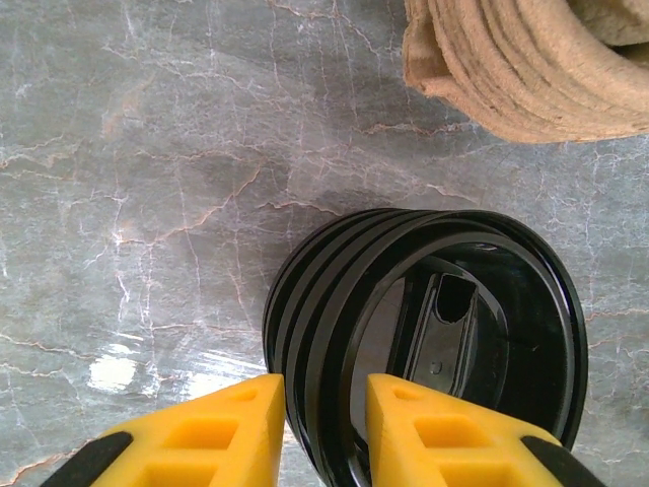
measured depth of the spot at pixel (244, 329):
16 centimetres
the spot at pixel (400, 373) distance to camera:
12 centimetres
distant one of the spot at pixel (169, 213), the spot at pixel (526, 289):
the spot at pixel (169, 213)
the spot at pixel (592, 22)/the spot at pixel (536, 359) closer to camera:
the spot at pixel (592, 22)
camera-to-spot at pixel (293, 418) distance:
11 centimetres
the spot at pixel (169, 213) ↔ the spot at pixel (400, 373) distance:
10 centimetres
